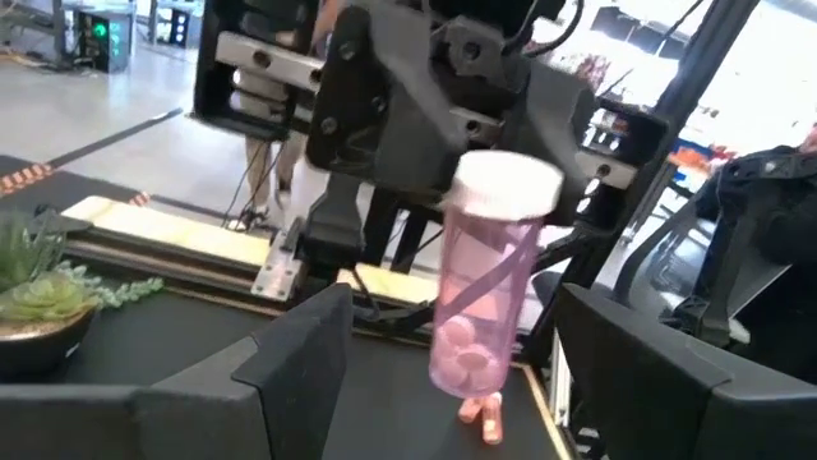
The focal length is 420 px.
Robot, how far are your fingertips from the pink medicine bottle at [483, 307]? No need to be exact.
1 centimetre from the fingertips.

